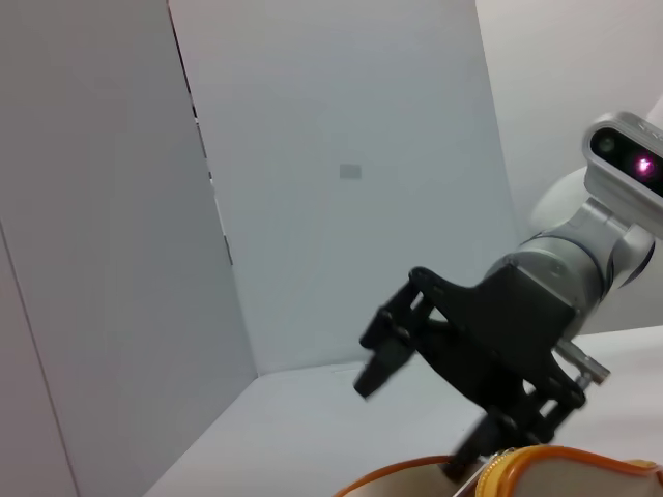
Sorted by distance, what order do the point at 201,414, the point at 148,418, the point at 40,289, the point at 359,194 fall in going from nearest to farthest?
the point at 40,289
the point at 148,418
the point at 201,414
the point at 359,194

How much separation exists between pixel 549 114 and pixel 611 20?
0.441ft

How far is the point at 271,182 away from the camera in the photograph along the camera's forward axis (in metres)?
0.901

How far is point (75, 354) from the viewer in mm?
583

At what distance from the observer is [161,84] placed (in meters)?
0.829

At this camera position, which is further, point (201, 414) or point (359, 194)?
point (359, 194)

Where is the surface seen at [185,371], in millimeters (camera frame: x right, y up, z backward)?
(-167, -144, -762)

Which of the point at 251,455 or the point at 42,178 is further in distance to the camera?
the point at 251,455

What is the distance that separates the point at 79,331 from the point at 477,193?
0.521 m

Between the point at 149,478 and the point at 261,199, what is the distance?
410mm

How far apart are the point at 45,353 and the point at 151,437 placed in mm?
175

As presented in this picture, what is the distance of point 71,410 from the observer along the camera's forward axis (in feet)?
1.861

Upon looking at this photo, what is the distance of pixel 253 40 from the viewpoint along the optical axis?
87.0cm

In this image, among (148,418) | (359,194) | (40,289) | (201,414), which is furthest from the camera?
(359,194)

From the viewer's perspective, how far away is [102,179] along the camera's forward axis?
26.32 inches

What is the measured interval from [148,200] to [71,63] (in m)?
0.171

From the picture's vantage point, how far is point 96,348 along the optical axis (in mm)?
614

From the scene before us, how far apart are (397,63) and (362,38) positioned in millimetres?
57

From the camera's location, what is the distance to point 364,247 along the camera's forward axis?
34.95 inches

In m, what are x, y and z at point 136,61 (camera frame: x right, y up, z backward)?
(-0.230, 0.233, -0.778)

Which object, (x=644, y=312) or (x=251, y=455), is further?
(x=644, y=312)

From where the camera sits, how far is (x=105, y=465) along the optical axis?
597mm

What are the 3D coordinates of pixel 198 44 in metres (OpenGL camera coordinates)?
(-0.176, 0.290, -0.886)
